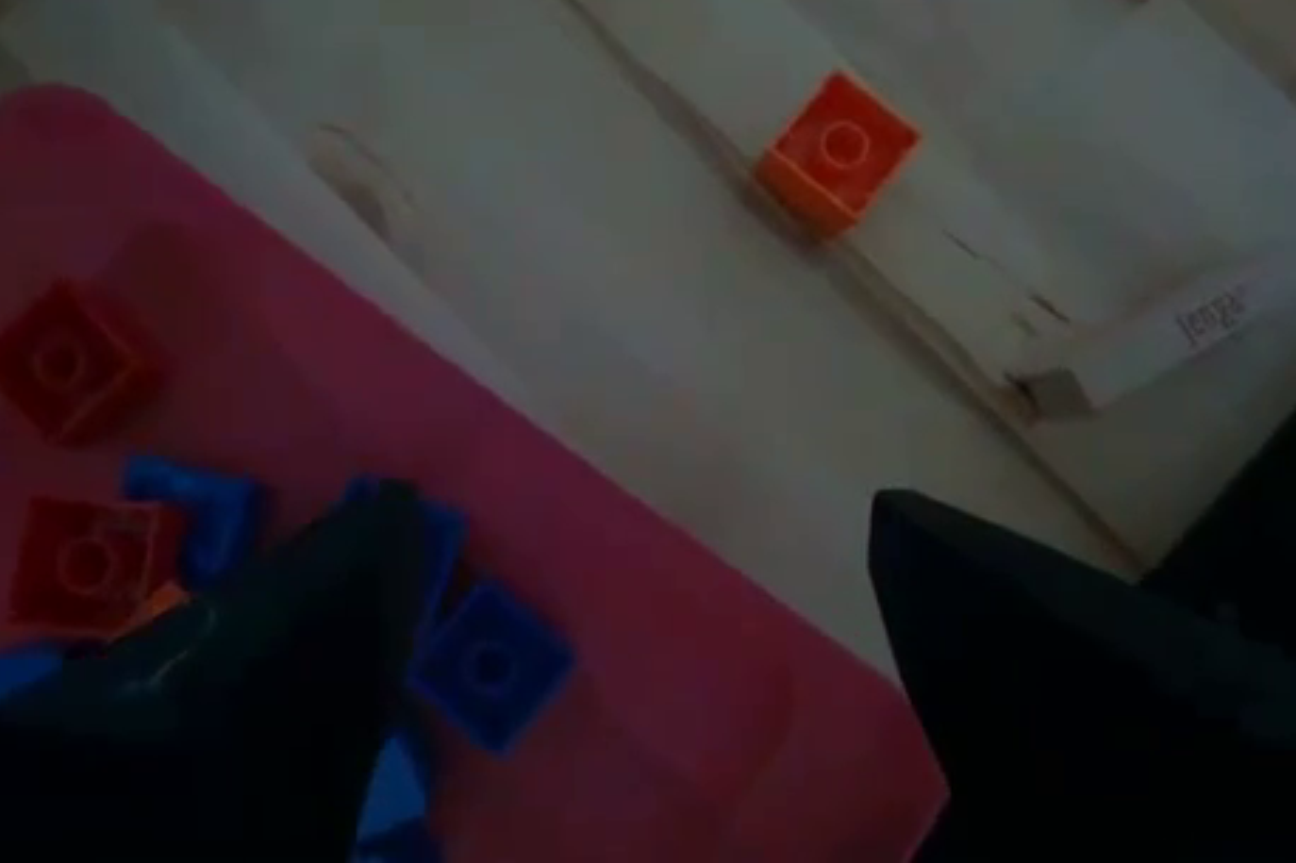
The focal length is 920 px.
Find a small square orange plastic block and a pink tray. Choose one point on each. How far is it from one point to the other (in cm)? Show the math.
Small square orange plastic block: pixel (839, 151), depth ≈ 25.5 cm
Pink tray: pixel (725, 745), depth ≈ 25.4 cm
Gap in the image plane ≈ 16.8 cm
Depth gap = 25.5 − 25.4 = 0.1 cm
Straight-line distance = √(gap in the image plane² + depth gap²) = √(16.8² + 0.1²) = 16.8 cm
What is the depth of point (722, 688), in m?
0.256
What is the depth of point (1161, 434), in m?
0.269
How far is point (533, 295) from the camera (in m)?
0.267
